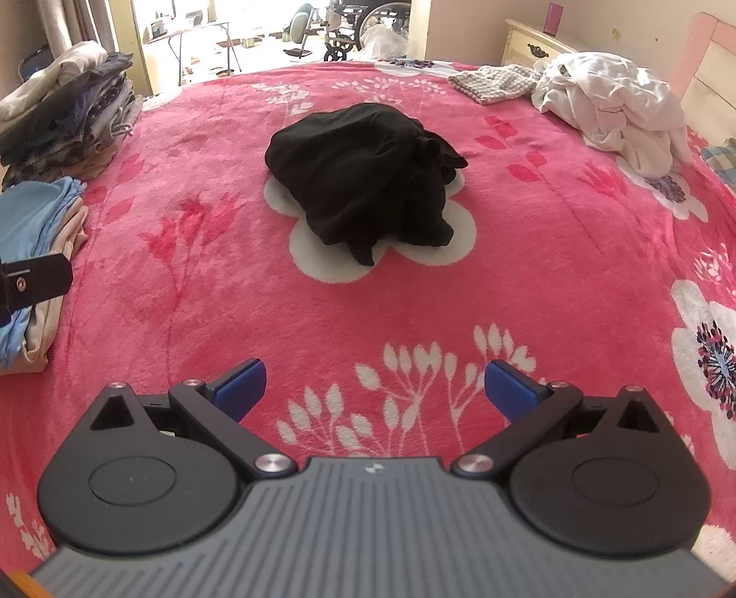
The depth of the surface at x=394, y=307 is 30 centimeters.
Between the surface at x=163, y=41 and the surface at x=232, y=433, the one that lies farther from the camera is the surface at x=163, y=41.
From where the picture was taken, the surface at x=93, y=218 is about 36 centimeters away.
